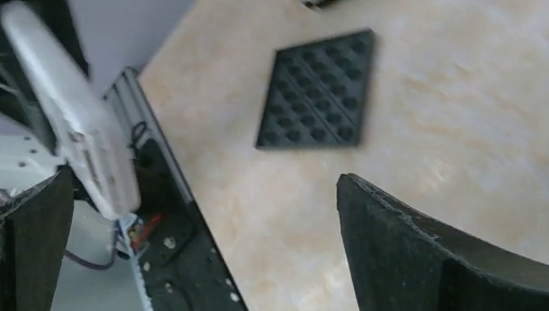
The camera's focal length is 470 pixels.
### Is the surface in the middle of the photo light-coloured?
Yes, the surface is a light beige colour.

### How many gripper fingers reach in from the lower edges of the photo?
There are two gripper fingers.

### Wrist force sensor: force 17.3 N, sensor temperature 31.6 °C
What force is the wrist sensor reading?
The wrist sensor is reading a force of 17.3 N.

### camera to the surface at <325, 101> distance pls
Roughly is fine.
50 cm

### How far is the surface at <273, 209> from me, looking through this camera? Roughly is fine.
50 cm

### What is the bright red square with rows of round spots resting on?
The square is black, not red.

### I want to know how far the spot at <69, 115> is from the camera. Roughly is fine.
16 cm

